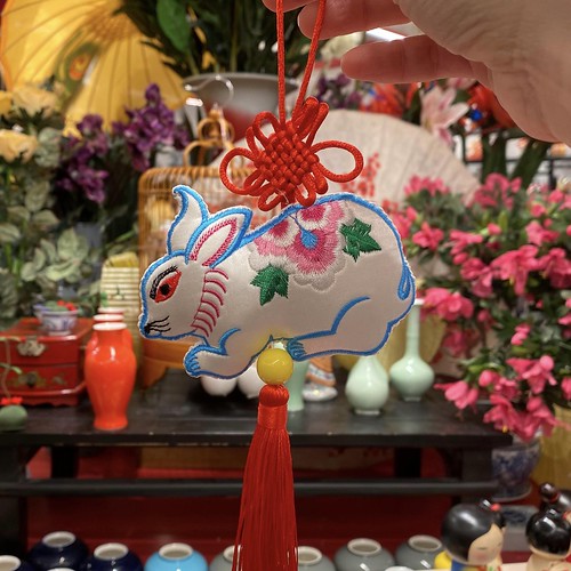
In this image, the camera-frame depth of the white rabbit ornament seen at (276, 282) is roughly 42.3 cm.
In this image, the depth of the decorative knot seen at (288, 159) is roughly 41.7 cm.
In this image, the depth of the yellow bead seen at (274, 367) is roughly 42.5 cm.
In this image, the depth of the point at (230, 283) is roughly 42.6 cm.
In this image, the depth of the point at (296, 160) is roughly 41.7 cm.
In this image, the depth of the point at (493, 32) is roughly 39.2 cm.
